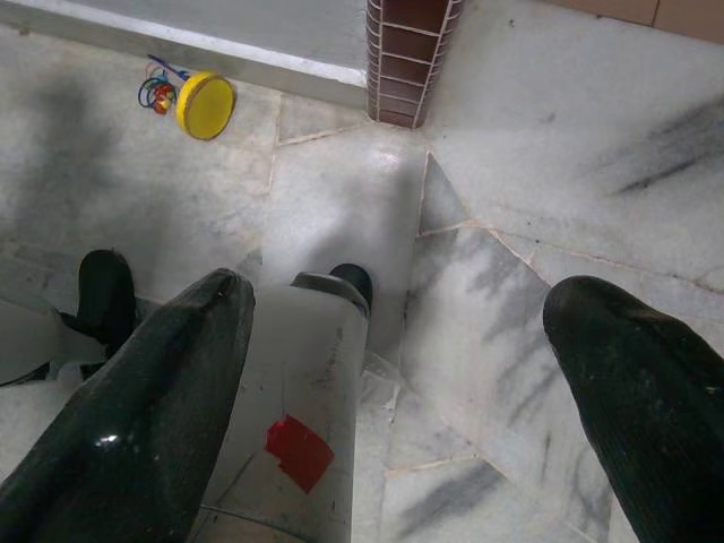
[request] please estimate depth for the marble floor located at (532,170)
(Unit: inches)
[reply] About 24.2 in.
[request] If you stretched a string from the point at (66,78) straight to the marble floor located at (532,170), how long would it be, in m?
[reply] About 0.645 m.
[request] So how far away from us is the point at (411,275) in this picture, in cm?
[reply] About 62.2 cm.
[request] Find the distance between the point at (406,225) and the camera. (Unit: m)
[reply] About 0.621 m.
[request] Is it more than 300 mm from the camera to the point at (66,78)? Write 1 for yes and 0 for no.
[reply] 1
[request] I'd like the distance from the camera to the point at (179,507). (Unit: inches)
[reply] About 2.6 in.
